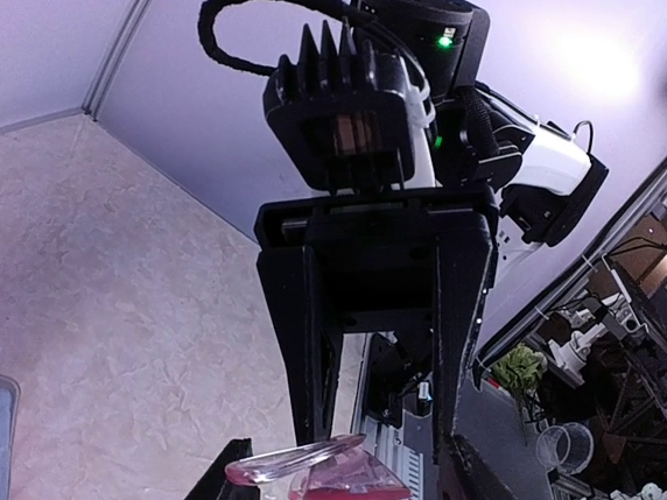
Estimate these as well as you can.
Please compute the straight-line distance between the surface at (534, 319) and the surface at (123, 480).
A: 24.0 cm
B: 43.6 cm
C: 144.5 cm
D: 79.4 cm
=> D: 79.4 cm
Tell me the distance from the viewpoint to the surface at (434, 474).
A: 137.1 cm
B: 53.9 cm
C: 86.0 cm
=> B: 53.9 cm
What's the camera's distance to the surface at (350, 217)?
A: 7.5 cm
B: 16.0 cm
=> B: 16.0 cm
